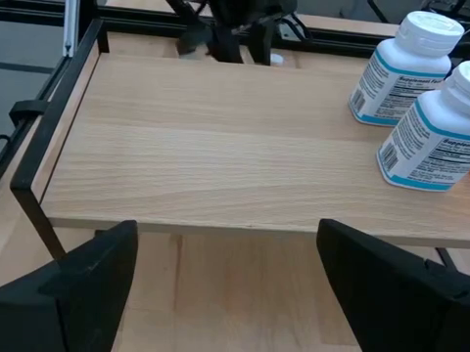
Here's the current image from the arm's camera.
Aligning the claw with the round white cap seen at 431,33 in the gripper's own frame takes 14.9 centimetres to the right and 7.2 centimetres up.
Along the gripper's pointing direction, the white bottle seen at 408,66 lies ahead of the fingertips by 14.8 centimetres.
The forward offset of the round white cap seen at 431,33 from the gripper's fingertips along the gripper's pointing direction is 13.8 centimetres.
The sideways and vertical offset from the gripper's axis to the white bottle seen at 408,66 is 14.6 centimetres to the right and 5.0 centimetres up.
